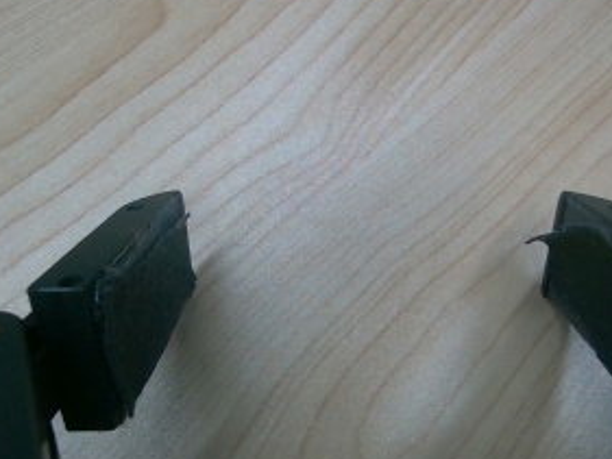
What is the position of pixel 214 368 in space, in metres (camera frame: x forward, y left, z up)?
(0.096, 0.018, -0.028)

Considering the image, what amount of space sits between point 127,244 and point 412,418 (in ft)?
0.199

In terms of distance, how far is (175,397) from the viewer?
0.308ft

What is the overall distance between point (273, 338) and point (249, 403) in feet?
0.044

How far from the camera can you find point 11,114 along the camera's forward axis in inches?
4.96

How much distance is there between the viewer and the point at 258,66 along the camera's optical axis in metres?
0.129

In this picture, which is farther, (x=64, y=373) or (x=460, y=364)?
(x=460, y=364)

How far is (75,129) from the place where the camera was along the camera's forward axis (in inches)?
4.84

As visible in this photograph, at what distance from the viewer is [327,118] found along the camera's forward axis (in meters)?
0.121

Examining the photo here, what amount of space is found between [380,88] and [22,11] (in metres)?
0.107

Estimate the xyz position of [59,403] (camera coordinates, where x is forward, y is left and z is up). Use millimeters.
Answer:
(67, 34, -24)

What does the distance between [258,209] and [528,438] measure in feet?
0.239

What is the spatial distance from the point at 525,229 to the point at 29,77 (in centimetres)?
13.4

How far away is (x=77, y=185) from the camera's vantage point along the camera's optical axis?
116 millimetres

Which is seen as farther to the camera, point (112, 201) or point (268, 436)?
point (112, 201)

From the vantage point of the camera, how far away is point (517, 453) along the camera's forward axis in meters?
0.086

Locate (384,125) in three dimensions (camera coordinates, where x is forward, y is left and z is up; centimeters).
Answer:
(11.9, -2.0, 2.6)

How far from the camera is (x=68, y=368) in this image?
6.5cm

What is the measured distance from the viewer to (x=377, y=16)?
5.33 inches

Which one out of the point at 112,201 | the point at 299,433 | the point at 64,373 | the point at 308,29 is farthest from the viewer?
the point at 308,29

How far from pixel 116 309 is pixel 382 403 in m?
0.053

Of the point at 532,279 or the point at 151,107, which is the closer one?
the point at 532,279

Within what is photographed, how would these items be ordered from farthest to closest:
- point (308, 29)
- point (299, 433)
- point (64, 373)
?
point (308, 29), point (299, 433), point (64, 373)
